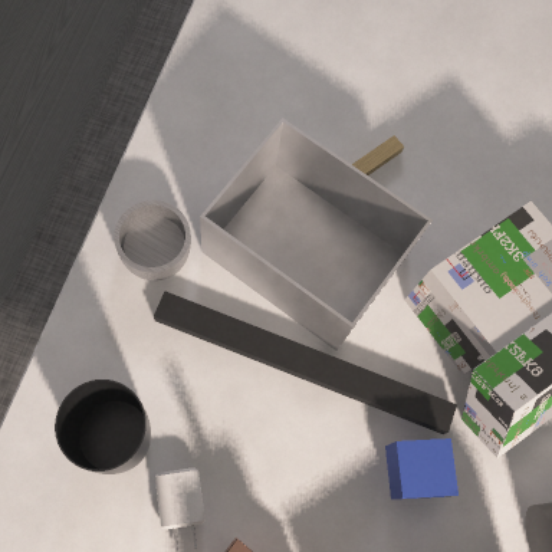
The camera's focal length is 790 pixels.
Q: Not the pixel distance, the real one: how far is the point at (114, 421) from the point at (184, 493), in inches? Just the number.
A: 2.8
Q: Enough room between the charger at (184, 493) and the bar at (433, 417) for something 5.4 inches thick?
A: no
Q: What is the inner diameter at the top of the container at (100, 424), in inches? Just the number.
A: 2.1
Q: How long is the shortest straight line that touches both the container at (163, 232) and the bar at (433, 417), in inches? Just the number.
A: 0.4
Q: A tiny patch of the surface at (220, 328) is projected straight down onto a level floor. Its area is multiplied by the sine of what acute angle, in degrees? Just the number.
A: 90
